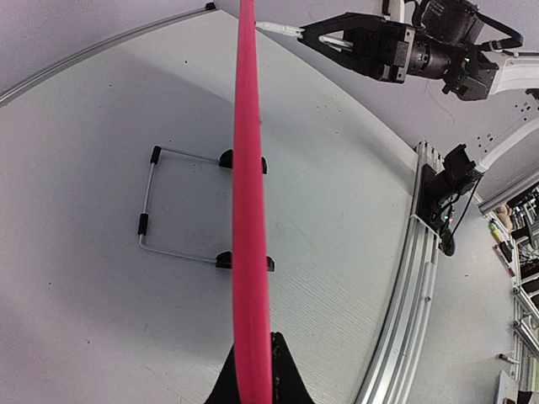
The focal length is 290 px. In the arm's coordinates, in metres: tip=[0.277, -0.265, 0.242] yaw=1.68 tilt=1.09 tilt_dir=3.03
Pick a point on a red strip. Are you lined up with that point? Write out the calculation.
Red strip: at (249, 273)
Going straight down, the gripper lands at: (181, 356)
Offset right in the picture ≈ -0.024 m (measured in the arm's xy plane; from this camera angle, the point appears right of the landing spot)
Offset up in the picture ≈ 0.007 m
Picture right, in the arm's axes = (cos(yaw), sin(yaw)) = (cos(1.68), sin(1.68)) = (-0.109, 0.994)
Picture up, in the arm's axes = (-sin(yaw), cos(yaw)) = (-0.994, -0.109)
Move = offset right · picture right + offset up · picture up = -0.024 · (-0.109, 0.994) + 0.007 · (-0.994, -0.109) = (-0.004, -0.025) m
Target = tip + move = (0.277, -0.265) + (-0.004, -0.025) = (0.273, -0.290) m
Length of the move = √((-0.004)² + (-0.025)²) = 0.025 m
Lined up (within 0.02 m)? 0.025 ≥ 0.02, so no
